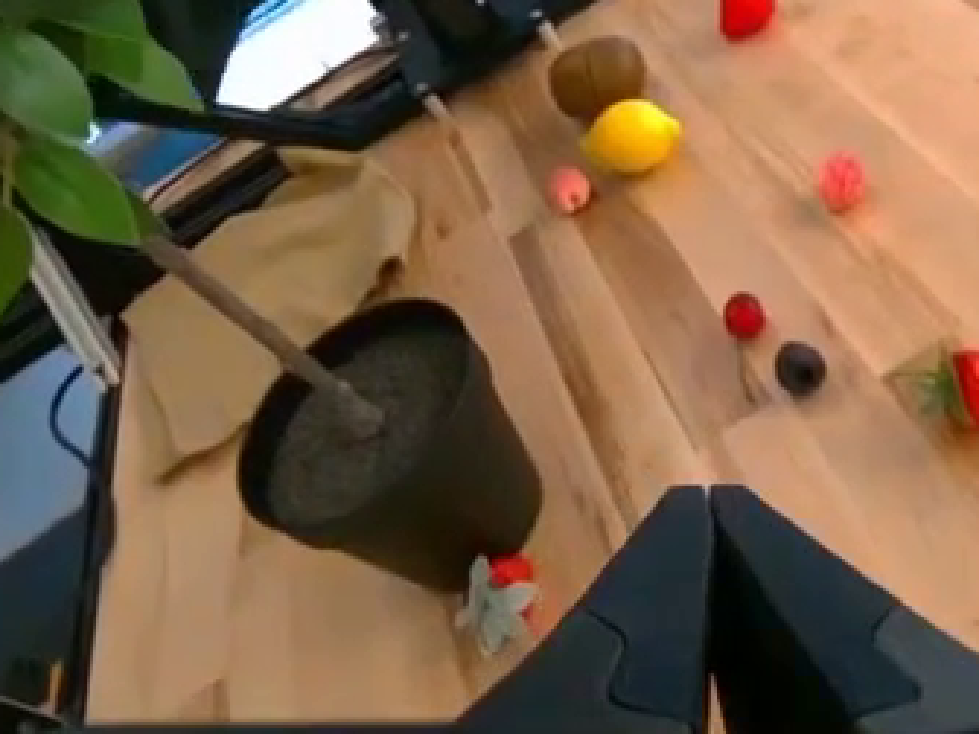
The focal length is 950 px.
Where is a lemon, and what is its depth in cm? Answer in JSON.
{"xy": [630, 141], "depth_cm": 55.7}
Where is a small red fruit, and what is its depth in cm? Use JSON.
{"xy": [741, 313], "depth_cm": 45.9}
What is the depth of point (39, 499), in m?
2.165
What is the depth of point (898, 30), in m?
0.563
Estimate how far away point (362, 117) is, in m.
0.749
